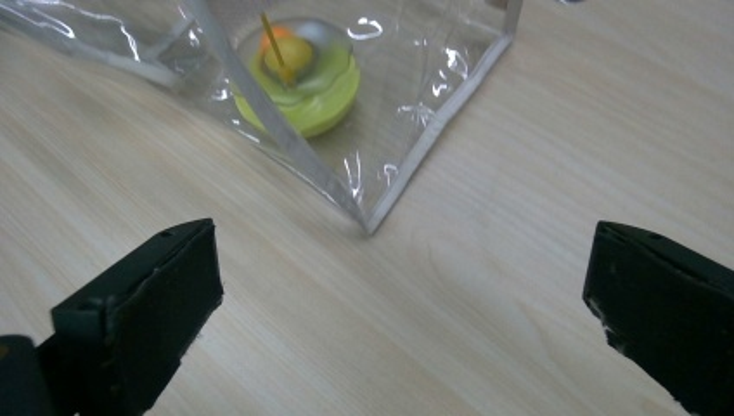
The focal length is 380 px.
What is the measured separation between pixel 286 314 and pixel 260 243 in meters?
0.053

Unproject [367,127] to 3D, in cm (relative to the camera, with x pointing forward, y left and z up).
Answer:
(28.5, -0.1, 6.1)

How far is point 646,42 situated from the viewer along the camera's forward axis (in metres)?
0.296

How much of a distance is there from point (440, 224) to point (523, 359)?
9.9cm

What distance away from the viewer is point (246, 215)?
27.2cm

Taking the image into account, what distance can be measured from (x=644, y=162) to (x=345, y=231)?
0.218 meters

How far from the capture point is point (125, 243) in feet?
0.892

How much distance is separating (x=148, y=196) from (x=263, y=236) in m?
0.098

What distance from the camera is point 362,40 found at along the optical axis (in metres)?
0.310

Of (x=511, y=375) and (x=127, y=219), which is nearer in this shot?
(x=511, y=375)

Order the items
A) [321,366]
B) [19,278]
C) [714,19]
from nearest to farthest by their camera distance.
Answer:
1. [321,366]
2. [19,278]
3. [714,19]

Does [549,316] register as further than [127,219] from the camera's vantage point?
No

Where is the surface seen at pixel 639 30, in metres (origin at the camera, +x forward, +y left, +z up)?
(0.299, -0.219, 0.142)

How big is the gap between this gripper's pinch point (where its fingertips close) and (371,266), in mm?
146

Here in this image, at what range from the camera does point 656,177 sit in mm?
261

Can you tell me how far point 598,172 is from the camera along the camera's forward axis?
265mm

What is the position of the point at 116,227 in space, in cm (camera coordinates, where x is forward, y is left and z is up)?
(27.6, 18.4, -1.5)

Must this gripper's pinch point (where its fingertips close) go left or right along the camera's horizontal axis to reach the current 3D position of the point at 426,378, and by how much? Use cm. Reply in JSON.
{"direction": "right", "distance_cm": 2.8}

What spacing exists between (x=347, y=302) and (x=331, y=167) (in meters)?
0.097

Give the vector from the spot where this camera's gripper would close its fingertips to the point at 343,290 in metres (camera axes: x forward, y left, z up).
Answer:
(0.139, 0.024, -0.049)

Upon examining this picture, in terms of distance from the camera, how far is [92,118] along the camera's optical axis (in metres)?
0.307

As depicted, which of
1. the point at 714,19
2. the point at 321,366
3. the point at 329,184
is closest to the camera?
the point at 329,184

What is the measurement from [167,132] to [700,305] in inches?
12.88

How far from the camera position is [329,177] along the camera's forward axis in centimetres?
20.9

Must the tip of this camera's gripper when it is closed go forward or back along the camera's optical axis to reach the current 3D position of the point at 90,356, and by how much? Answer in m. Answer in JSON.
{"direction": "back", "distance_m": 0.057}

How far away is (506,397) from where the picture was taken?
22.6cm
